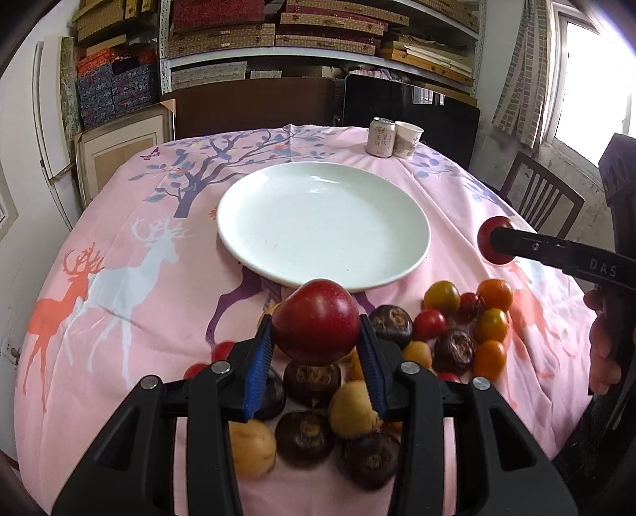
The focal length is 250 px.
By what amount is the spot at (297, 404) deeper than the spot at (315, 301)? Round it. My estimate is 5 centimetres.
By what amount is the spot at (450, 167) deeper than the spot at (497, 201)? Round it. My estimate is 9 centimetres.
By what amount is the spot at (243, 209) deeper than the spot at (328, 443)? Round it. My estimate is 17 centimetres.
